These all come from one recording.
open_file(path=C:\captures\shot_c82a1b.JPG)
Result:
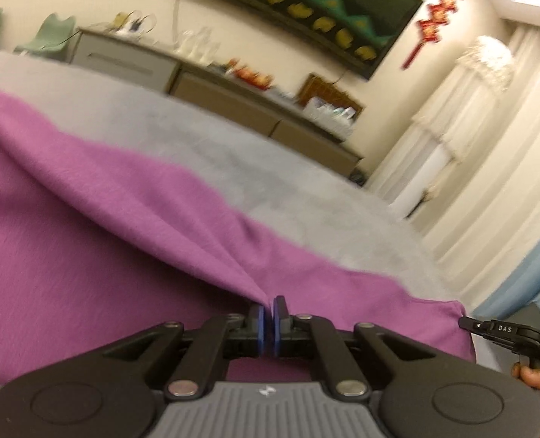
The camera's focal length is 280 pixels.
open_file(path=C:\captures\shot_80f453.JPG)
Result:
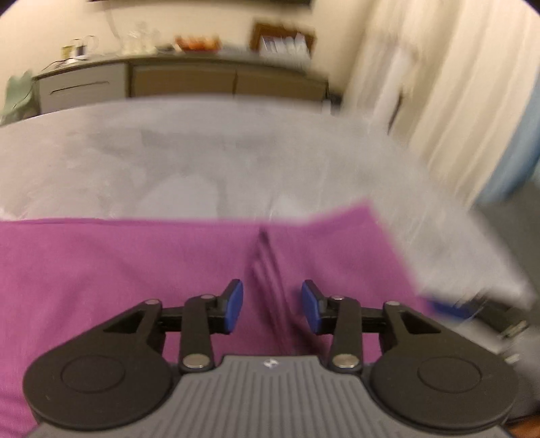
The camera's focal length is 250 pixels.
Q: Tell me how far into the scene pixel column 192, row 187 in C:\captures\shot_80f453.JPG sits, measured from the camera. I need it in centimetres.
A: 28
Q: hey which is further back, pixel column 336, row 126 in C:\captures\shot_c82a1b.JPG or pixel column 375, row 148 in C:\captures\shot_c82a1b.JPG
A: pixel column 375, row 148 in C:\captures\shot_c82a1b.JPG
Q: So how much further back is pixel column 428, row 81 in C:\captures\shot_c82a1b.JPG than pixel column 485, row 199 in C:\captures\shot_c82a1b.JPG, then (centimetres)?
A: 25
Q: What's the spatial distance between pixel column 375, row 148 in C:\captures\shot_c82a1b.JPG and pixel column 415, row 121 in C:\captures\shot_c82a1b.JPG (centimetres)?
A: 40
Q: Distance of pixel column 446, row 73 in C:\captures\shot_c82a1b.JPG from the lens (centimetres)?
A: 164
